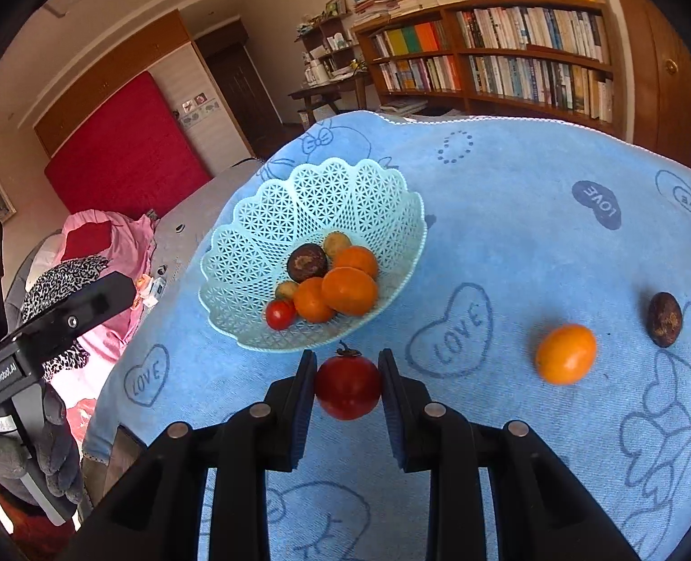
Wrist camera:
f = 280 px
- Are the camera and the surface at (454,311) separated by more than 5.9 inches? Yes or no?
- Yes.
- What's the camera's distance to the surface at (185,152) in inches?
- It's roughly 100.2 inches from the lens.
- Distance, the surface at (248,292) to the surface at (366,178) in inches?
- They're about 6.7 inches apart.
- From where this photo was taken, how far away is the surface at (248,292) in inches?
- Its depth is about 10.6 inches.
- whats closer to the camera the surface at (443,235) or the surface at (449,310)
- That would be the surface at (449,310).
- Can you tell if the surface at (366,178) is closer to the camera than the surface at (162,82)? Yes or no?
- Yes.
